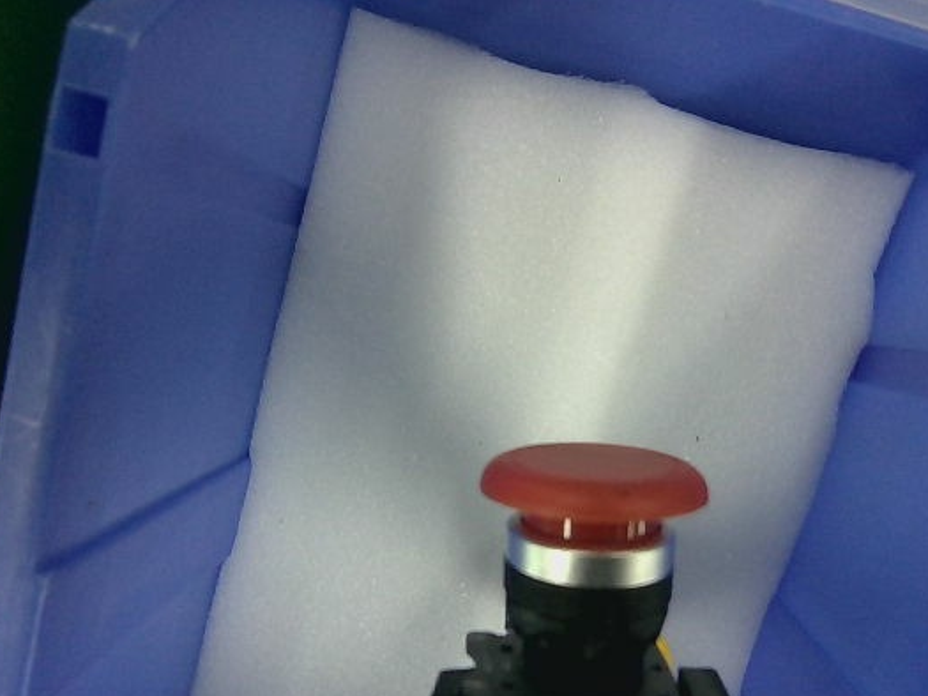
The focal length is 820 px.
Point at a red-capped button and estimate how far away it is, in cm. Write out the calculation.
Location: (580, 493)
Opposite edges: (490, 496), (707, 496)
Size in pixels = 707 - 490 = 217 px
Real size ~ 4.1 cm
Depth = focal length * real size / size in pixels = 820 * 4.1 / 217 = 15.5 cm
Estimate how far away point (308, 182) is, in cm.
24.3
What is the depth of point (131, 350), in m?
0.164
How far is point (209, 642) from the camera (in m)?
0.263
